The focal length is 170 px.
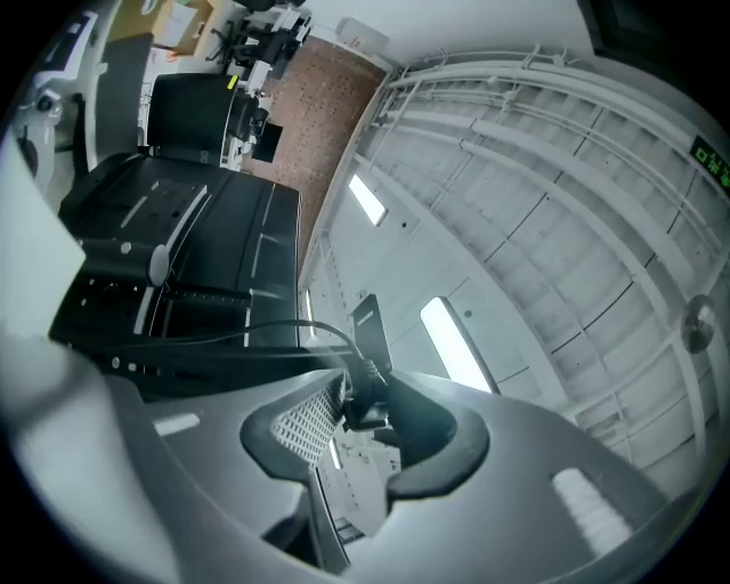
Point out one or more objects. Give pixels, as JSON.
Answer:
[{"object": "cable", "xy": [323, 325]}, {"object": "screen", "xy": [187, 116]}]

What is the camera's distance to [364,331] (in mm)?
327

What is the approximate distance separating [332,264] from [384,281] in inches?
67.86

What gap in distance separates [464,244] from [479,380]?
2.789 ft

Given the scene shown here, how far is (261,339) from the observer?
0.899 feet

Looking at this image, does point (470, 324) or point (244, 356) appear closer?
point (244, 356)

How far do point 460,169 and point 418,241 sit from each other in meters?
0.757

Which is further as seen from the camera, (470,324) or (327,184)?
(327,184)

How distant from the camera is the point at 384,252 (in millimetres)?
2043

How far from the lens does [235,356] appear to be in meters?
0.152

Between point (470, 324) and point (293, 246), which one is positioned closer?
point (293, 246)

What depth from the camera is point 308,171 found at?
2.819 meters

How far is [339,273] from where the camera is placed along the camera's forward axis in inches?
124.10

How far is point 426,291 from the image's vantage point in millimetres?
1463

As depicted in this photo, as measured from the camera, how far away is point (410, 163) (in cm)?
172.4

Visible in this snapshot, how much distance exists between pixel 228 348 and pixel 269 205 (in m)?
0.428

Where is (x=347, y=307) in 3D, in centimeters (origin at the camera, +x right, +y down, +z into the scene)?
(-33.1, 31.9, 273.7)

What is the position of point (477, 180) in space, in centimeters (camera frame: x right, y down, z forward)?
(85.5, -83.5, 107.9)
